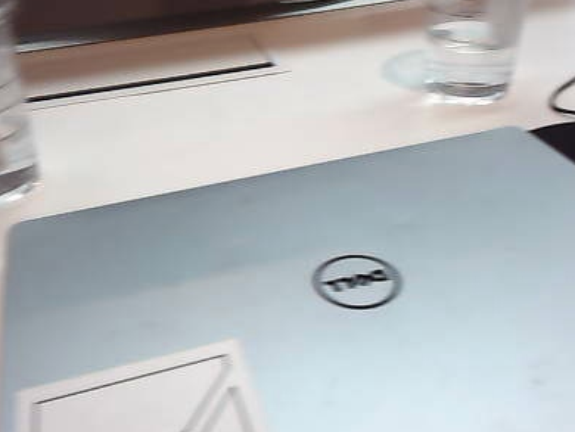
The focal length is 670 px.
Work out which of point [317, 398] and point [155, 121] is closer to the camera. Answer in a sentence.

Of point [155, 121] and point [317, 398], the one nearer the lens is point [317, 398].

camera distance: point [553, 236] less than point [124, 103]? Write 1 for yes and 0 for no.

1

What's the depth of point [537, 279] in this frame, in millimetres? A rough figure will do. Answer in a sentence.

The distance between the lens and point [537, 279] is 315mm.

Point [513, 364] is how far from the camera, in millimetres? A rough figure will do. Answer in a sentence.

From the lens, point [513, 364] is about 273mm away.

does the camera sit more than 1000mm from point [277, 151]
Write 1 for yes and 0 for no.

0

What distance is there between point [537, 279] and point [155, 121], in millimetres? A rough figure will do. Answer in a sentence.

Point [537, 279] and point [155, 121] sit about 322mm from each other.

